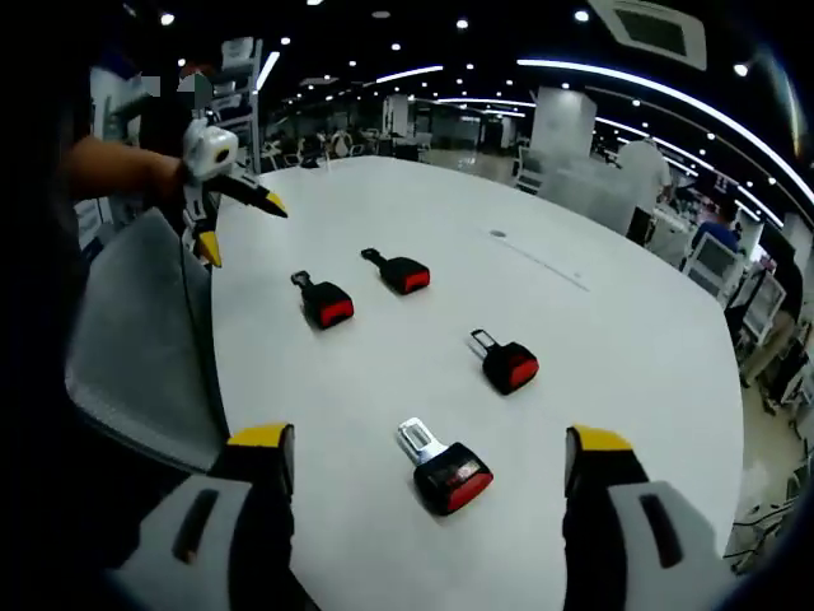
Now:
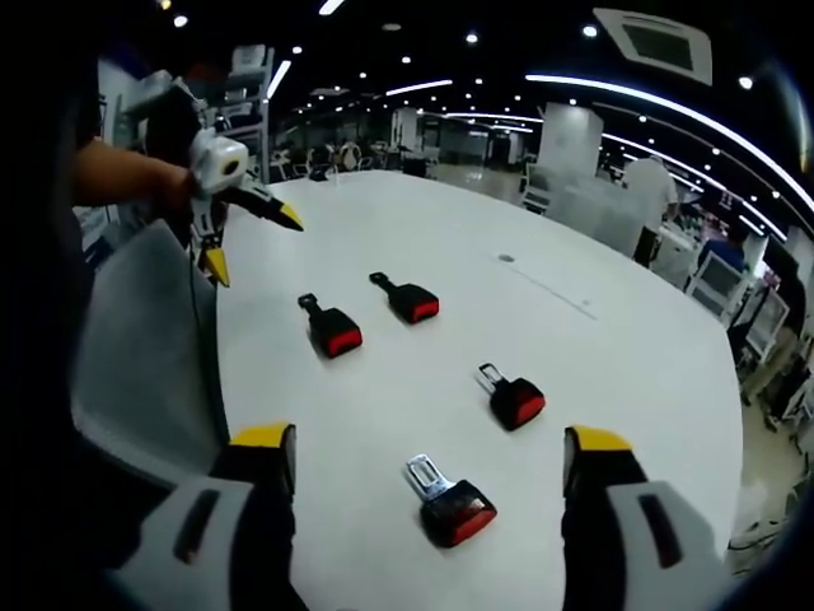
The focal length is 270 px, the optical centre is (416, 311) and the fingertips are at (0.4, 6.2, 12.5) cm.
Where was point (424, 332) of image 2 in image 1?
[415, 302]
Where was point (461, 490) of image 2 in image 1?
[455, 453]
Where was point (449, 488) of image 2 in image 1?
[443, 451]
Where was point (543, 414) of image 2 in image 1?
[537, 378]
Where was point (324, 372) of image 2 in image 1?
[316, 343]
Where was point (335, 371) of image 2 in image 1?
[327, 341]
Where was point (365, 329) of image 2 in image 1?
[357, 300]
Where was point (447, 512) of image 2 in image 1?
[442, 478]
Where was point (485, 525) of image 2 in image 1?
[481, 490]
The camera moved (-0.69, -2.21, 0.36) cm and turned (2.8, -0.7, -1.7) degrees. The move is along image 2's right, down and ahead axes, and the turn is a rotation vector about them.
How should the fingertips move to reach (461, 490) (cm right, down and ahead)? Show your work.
Match in image 1: (455, 453)
Lens distortion: too large to triangulate
Estimated depth ≈ 17.7 cm
Right of the camera ≈ 3.5 cm
Down from the camera ≈ 14.1 cm
Offset = (right, down, depth) - fingertips = (3.5, 14.1, 17.7) - (0.4, 6.2, 12.5) = (3.1, 7.9, 5.2) cm
Between the fingers? no
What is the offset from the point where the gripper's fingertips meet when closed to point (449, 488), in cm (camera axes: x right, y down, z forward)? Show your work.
Match in image 1: (443, 451)
Lens distortion: too large to triangulate
Estimated depth ≈ 18.2 cm
Right of the camera ≈ 2.7 cm
Down from the camera ≈ 14.2 cm
Offset = (right, down, depth) - fingertips = (2.7, 14.2, 18.2) - (0.4, 6.2, 12.5) = (2.3, 8.0, 5.7) cm
Between the fingers? no
